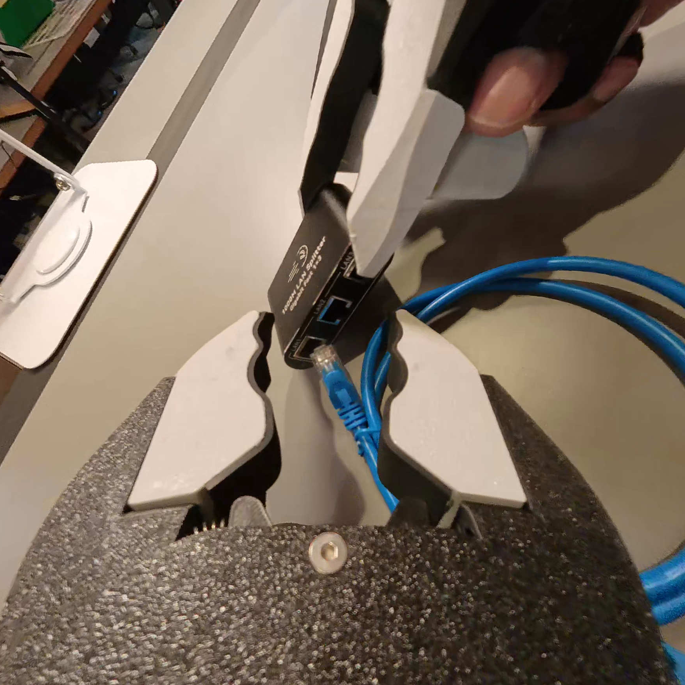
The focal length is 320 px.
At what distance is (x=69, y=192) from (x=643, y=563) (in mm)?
530

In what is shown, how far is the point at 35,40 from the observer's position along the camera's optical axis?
4.174ft

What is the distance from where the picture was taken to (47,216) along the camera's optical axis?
35.7 cm

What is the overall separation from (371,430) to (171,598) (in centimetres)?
9.8

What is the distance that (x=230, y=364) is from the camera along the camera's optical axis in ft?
0.309

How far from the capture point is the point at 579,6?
75 millimetres

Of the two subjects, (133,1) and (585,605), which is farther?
(133,1)

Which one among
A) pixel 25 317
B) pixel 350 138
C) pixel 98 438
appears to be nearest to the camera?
pixel 350 138

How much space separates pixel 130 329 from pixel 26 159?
1500 mm

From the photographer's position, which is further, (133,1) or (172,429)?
(133,1)

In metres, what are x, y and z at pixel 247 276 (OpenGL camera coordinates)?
(-0.065, 0.046, -0.214)

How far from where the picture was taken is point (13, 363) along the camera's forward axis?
28.1 cm

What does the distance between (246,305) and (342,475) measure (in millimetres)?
122

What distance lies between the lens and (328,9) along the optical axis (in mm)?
132

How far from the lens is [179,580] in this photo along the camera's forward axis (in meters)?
0.046

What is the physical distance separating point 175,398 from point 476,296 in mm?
136

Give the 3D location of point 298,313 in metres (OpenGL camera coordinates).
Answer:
(-0.020, 0.014, -0.140)

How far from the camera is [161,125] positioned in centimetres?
33.6

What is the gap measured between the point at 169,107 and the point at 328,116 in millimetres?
329

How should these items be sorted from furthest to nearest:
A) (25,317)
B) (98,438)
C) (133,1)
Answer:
(133,1), (25,317), (98,438)

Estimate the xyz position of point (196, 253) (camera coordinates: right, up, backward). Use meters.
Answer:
(-0.115, 0.071, -0.242)

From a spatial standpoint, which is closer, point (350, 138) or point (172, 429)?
point (172, 429)

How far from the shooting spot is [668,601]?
9.6 centimetres
